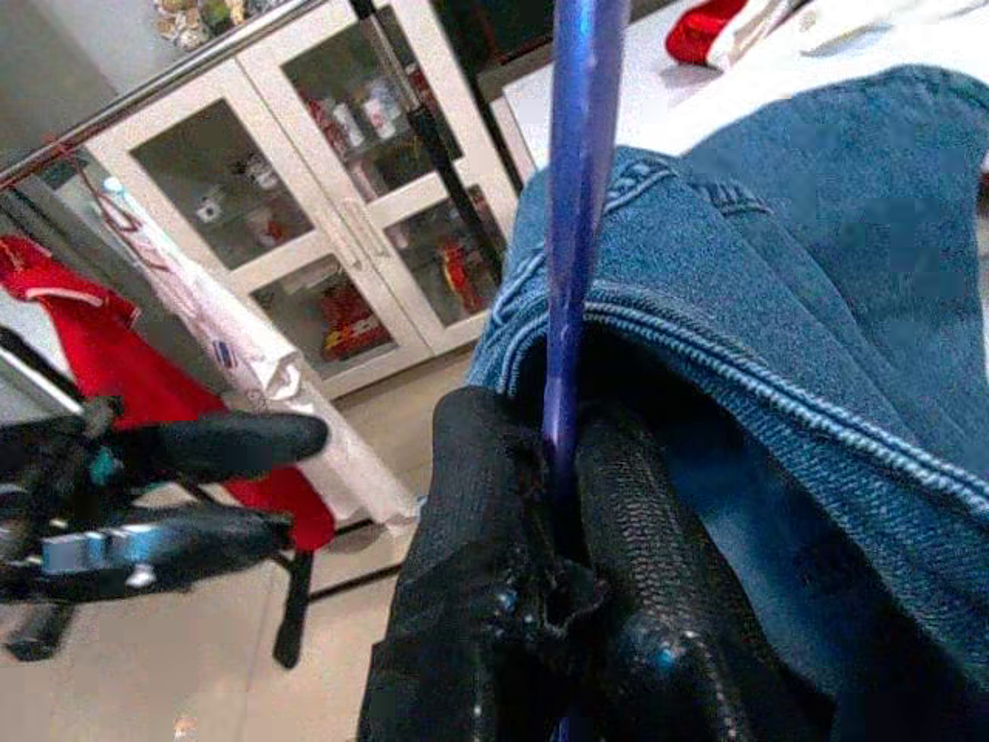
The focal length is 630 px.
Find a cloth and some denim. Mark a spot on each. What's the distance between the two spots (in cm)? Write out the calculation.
Cloth: pixel (252, 354), depth ≈ 84.2 cm
Denim: pixel (788, 262), depth ≈ 13.7 cm
Gap in the image plane ≈ 38.6 cm
Depth gap = 84.2 - 13.7 = 70.5 cm
Total distance = √(gap in the image plane² + depth gap²) = √(38.6² + 70.5²) = 80.4 cm
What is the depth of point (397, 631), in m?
0.060
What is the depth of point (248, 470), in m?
0.258
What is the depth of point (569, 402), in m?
0.082
